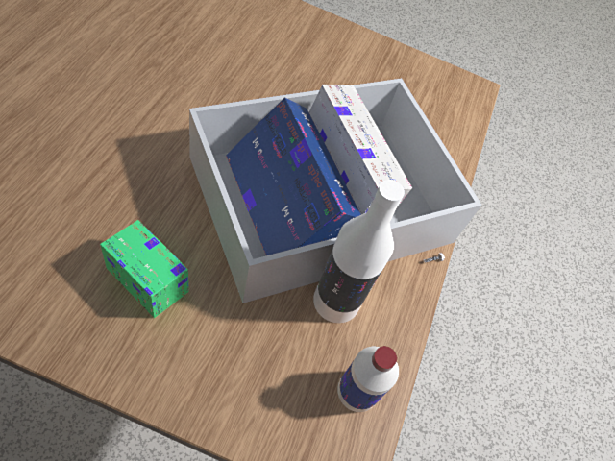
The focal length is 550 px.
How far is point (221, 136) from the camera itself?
0.968 metres

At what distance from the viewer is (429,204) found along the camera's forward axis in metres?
1.025

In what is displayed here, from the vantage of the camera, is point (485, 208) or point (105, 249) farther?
point (485, 208)

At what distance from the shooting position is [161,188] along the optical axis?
94.8 centimetres

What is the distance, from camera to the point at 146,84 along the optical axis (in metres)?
1.070

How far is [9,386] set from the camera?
5.050 ft

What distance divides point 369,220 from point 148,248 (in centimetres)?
33.0

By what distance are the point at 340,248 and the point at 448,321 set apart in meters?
1.268

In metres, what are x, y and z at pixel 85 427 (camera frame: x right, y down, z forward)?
(-0.597, 0.531, 1.514)

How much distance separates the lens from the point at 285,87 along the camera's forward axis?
3.718 ft

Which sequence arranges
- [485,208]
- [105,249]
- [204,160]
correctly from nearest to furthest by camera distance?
1. [105,249]
2. [204,160]
3. [485,208]

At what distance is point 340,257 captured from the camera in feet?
2.404

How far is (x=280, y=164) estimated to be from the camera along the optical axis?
0.878 meters

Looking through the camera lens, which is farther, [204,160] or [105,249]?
[204,160]

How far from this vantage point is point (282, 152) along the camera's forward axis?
87.8 centimetres

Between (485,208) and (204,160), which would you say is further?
(485,208)

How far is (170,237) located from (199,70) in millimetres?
396

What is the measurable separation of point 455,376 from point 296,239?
115.8 centimetres

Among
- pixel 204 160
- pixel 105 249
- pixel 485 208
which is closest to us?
pixel 105 249

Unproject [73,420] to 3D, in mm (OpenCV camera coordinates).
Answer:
(-629, 512, 1519)

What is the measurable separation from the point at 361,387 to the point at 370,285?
0.140m

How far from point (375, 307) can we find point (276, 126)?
33.5cm

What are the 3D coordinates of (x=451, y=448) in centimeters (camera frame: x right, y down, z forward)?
(43.3, 65.6, 164.4)
